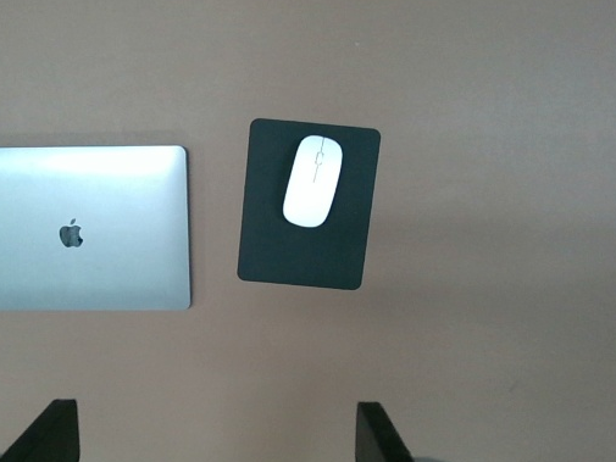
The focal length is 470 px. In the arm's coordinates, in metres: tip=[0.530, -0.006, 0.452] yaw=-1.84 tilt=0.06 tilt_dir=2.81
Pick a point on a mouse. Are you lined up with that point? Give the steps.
Mouse: at (314, 176)
Spot straight below the gripper: (240, 245)
Offset right in the image ~ 0.092 m
Offset up in the image ~ 0.087 m
Image right, in the arm's axes = (cos(yaw), sin(yaw)) = (cos(-1.84), sin(-1.84)) = (-0.266, -0.964)
Image up, in the arm's axes = (-sin(yaw), cos(yaw)) = (0.964, -0.266)
Move = offset right * image right + offset up * image up = 0.092 * (-0.266, -0.964) + 0.087 * (0.964, -0.266) = (0.059, -0.112) m
New position = tip + move = (0.530, -0.006) + (0.059, -0.112) = (0.589, -0.118) m
Distance to move = sqrt(0.059**2 + (-0.112)**2) = 0.127 m
Lined up (within 0.02 m)? 0.127 >= 0.02, so no
